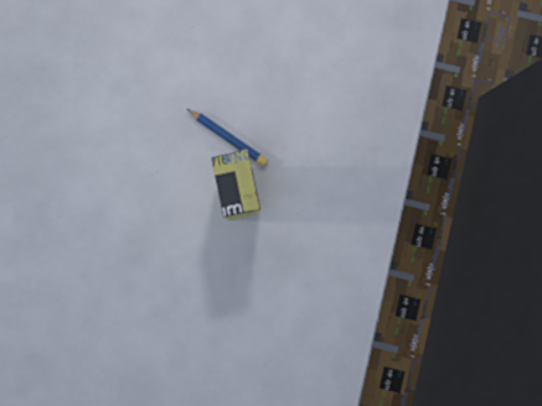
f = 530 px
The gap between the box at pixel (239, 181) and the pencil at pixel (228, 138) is 0.3 inches.
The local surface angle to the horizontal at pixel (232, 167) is 0 deg.
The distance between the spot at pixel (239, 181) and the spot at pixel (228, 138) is 4.5 inches.
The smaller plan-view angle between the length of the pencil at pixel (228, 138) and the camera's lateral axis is 35 deg.
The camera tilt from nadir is 4 deg.
